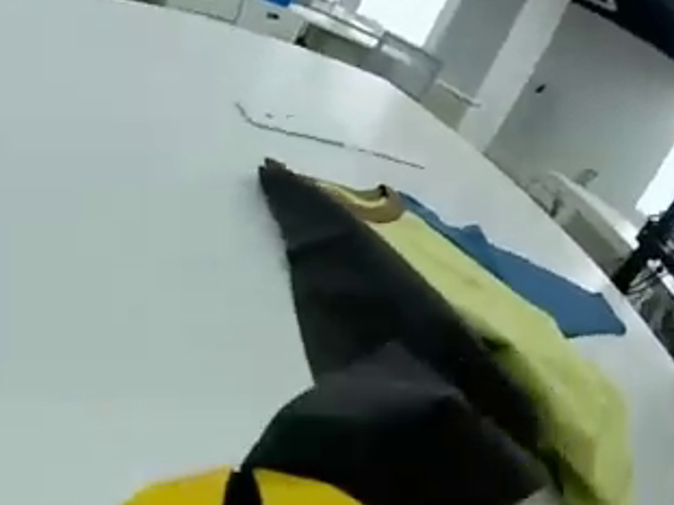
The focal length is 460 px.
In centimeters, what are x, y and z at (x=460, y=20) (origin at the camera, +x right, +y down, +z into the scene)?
(140.1, -239.1, 422.5)

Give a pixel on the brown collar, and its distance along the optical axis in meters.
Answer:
[358,198], 0.414 meters

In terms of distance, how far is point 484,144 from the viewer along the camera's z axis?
4700 millimetres

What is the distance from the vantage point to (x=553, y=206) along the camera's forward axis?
10.752ft

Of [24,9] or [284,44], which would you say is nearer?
[24,9]

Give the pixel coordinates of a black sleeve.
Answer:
(391, 399)

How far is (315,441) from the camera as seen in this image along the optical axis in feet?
0.449

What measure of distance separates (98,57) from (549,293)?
0.591 m

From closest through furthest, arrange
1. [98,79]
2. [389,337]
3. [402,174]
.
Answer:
1. [389,337]
2. [98,79]
3. [402,174]

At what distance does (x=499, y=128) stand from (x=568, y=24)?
1648 mm

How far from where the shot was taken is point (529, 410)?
0.734 feet

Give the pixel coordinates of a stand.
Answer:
(662, 237)

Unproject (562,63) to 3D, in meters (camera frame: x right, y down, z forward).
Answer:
(2.752, -2.176, 4.561)

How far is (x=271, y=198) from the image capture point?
0.319 metres

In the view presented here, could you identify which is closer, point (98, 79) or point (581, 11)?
point (98, 79)

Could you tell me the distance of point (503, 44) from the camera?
154.18 inches

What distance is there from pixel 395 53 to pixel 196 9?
131.1cm

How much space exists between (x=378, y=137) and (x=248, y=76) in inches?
8.14

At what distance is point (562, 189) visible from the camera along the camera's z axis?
7.639ft

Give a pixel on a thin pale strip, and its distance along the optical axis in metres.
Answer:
(326, 133), 0.547 metres

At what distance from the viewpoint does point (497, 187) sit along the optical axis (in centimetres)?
84.3
